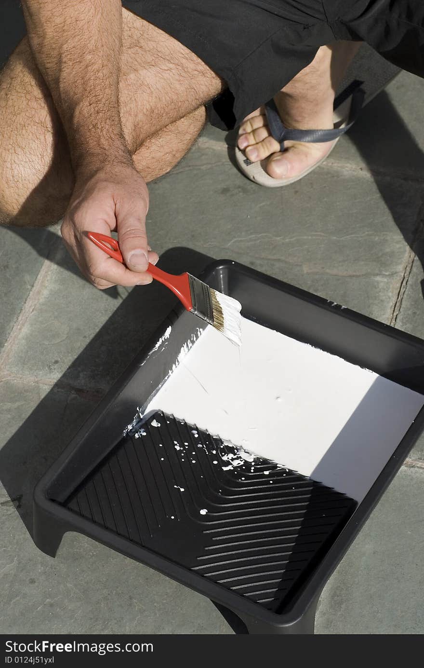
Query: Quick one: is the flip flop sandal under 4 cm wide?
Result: no
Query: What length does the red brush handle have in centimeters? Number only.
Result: 11.9
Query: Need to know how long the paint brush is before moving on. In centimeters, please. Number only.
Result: 18.1
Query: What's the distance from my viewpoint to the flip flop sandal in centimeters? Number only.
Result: 137.3
